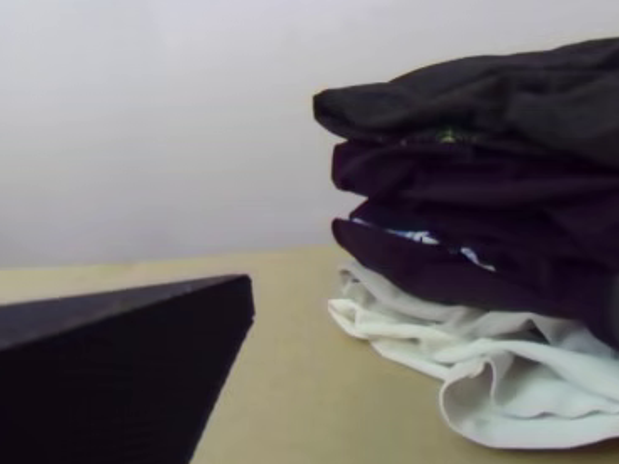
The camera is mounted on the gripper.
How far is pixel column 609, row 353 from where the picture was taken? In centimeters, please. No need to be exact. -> 24 cm.
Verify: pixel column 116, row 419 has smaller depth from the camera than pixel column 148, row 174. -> Yes.
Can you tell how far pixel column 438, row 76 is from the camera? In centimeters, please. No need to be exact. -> 36 cm.
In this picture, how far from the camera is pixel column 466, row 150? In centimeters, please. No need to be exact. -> 29 cm.
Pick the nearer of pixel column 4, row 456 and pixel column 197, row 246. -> Pixel column 4, row 456.
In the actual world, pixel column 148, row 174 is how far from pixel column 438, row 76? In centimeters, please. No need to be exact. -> 49 cm.
